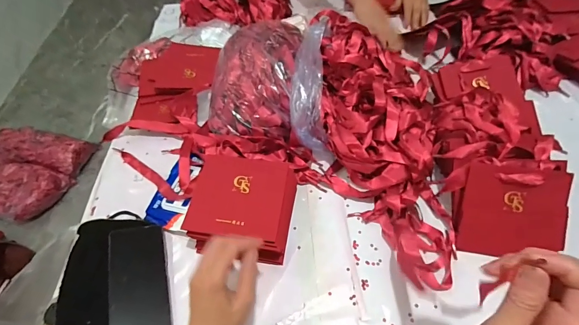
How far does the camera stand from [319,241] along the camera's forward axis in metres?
0.521

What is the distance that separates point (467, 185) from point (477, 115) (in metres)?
0.133

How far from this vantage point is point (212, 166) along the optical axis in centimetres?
54.0

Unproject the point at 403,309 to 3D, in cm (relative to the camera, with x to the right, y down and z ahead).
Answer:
(16.0, 20.8, 45.5)

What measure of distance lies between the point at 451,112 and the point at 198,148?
46.9 centimetres

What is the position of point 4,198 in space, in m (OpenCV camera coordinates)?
(-1.253, 0.156, 1.418)

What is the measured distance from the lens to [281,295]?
47.5 centimetres

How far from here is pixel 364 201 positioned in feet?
1.834

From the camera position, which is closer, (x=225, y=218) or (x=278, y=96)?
(x=225, y=218)

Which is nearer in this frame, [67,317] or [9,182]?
[67,317]

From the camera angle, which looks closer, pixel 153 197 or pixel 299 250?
pixel 299 250

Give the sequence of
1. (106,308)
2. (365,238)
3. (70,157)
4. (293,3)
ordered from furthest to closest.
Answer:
(70,157) → (293,3) → (365,238) → (106,308)

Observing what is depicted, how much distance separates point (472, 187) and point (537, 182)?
83mm

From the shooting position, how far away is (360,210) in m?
0.550

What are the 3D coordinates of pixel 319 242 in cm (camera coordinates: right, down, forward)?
(4.8, 12.9, 52.1)

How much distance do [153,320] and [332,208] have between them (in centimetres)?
31.7

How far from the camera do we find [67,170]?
5.058 ft

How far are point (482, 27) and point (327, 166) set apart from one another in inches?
18.80

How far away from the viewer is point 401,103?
607 millimetres

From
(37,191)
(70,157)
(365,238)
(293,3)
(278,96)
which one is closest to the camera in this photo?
(365,238)

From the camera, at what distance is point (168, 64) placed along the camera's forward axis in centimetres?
75.0

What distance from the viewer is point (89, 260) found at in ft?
1.555

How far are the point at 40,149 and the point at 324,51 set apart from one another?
5.242ft
